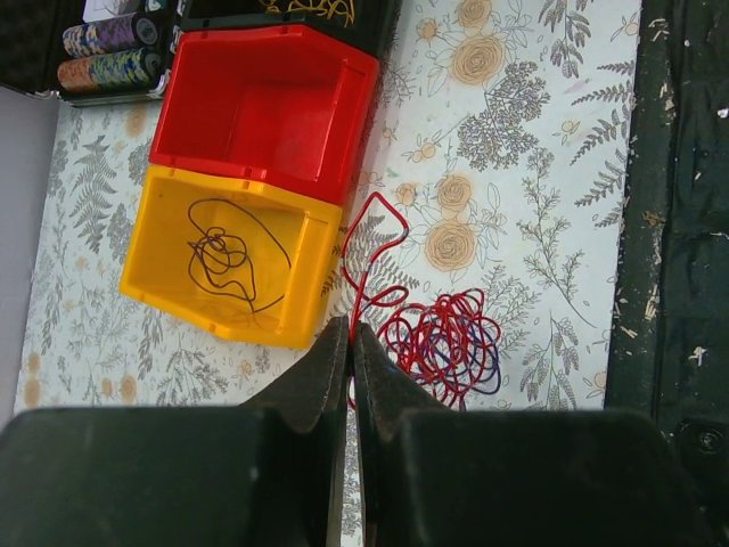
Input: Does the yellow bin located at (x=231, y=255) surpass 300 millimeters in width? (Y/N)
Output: N
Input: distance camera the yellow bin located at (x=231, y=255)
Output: 437 millimeters
